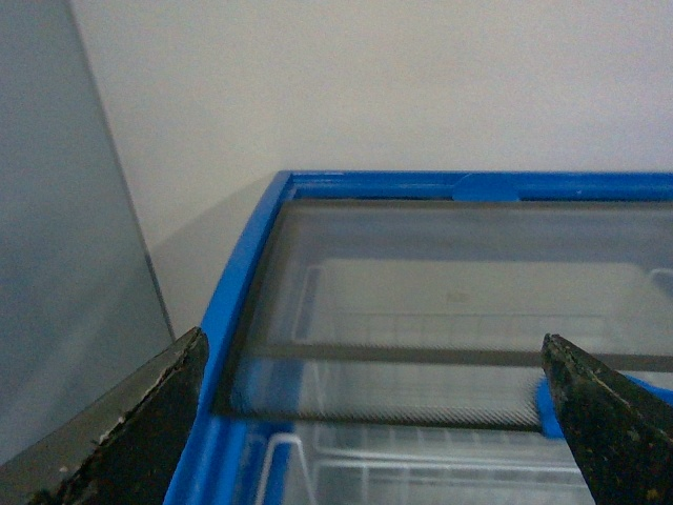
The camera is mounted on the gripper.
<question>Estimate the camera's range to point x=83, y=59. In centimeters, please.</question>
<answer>50.8</answer>
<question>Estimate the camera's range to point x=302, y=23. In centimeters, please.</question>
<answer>48.3</answer>
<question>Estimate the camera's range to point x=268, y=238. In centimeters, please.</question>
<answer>43.1</answer>
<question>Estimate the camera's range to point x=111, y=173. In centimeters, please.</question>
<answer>57.0</answer>
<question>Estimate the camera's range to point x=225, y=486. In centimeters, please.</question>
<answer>24.5</answer>
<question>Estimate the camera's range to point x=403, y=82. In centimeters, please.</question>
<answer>51.0</answer>
